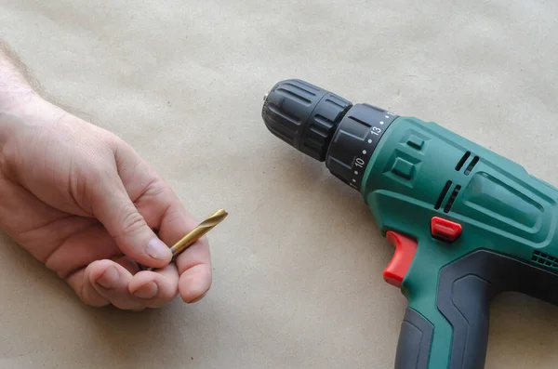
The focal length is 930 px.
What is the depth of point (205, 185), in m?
0.677
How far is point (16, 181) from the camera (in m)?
0.614
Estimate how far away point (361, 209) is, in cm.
67.0
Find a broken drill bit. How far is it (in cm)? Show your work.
Position in the image: (193, 235)
Edge pixels: (140, 270), (226, 212)
Size in the image = sqrt((226 - 140)**2 + (270 - 212)**2) = 104 px
Physical size ~ 6.7 cm
Distance from the camera = focal length * physical size / size in the image = 930 * 6.7 / 104 = 59.9 cm
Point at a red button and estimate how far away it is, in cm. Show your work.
Position in the image: (399, 258)
Edge pixels: (394, 285), (403, 235)
Size in the image = sqrt((403 - 394)**2 + (285 - 235)**2) = 51 px
Physical size ~ 3.4 cm
Distance from the camera = focal length * physical size / size in the image = 930 * 3.4 / 51 = 62.0 cm
